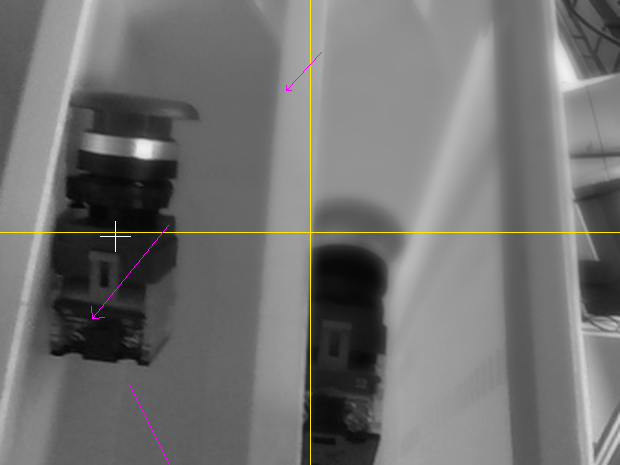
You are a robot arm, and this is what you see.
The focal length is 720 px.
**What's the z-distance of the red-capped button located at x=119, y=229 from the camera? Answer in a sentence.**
The camera is 20.1cm from the red-capped button located at x=119, y=229.

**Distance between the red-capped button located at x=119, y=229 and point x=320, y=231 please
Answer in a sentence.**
That's roughly 6.3cm.

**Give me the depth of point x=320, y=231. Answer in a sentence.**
It's about 22.7cm away.

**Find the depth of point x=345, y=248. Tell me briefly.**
About 22.2cm.

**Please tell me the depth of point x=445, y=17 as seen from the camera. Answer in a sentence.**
I'd say 25.3cm.

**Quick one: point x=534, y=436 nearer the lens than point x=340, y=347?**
yes

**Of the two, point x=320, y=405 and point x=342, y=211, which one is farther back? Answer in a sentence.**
It's point x=342, y=211.

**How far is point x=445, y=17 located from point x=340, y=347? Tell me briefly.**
Approximately 12.6cm.

